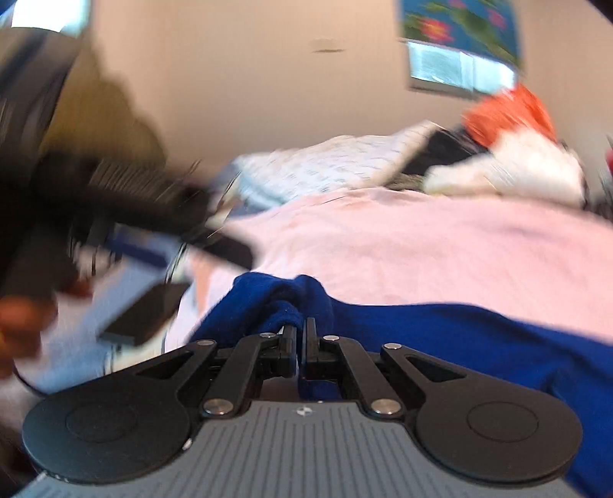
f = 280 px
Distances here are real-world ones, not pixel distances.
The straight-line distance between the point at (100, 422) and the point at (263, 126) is 2.022 meters.
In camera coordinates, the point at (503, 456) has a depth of 0.033 meters.
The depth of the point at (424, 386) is 0.061 meters.
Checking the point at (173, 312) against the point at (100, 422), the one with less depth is the point at (100, 422).
